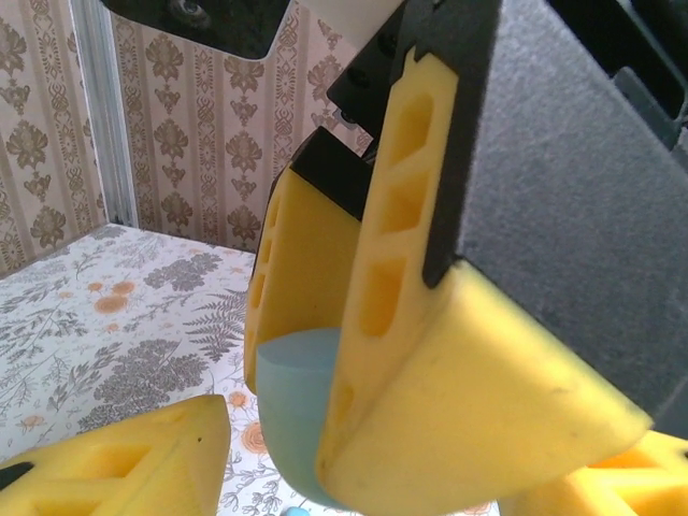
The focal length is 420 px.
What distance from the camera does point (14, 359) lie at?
46.4 centimetres

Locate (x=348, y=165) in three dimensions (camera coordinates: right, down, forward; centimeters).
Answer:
(0.0, -2.9, 13.0)

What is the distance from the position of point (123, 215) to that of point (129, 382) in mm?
475

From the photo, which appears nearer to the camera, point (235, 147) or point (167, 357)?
point (167, 357)

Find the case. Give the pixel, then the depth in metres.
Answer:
[301, 398], 0.071 metres

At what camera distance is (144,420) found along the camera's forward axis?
0.250 feet

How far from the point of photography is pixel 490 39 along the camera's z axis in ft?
0.14

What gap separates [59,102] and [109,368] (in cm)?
46.3

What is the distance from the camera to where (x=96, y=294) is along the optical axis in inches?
23.02

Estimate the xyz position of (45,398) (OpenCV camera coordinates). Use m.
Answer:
(-0.309, 0.143, 0.424)

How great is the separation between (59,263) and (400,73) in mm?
733

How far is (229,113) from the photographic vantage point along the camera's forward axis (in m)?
0.70

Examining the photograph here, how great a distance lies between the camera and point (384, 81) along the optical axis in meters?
0.10

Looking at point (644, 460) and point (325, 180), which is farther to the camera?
point (325, 180)

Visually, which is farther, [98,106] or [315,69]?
[98,106]

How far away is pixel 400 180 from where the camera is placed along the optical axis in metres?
0.05

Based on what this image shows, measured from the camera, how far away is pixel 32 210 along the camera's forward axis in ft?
2.16
